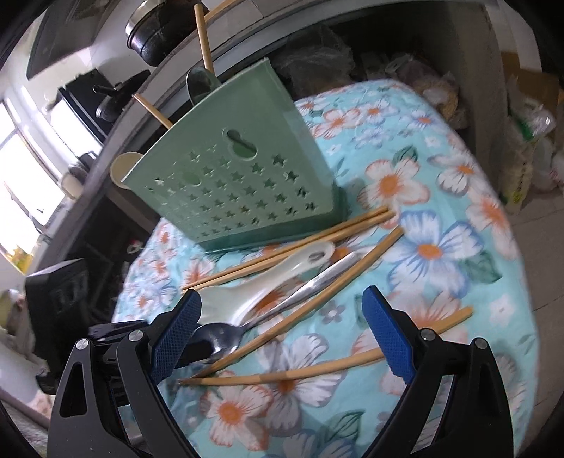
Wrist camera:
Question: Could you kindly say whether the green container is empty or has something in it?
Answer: It has some utensils in it.

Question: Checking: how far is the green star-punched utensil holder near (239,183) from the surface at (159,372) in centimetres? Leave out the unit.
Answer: 13.6

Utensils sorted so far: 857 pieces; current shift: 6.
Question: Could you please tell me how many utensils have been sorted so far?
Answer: 857 pieces

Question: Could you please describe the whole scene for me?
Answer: A green container with star-shaped holes stands on a blue floral cloth, holding some utensils. In front of it lie a white utensil, a metal spoon and several long wooden pieces. Black gripper parts show at the lower edge, and the view is tilted, with a bright window on the left.

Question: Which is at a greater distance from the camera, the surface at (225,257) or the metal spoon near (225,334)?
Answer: surface at (225,257)

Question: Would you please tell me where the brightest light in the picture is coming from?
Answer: The window on the left

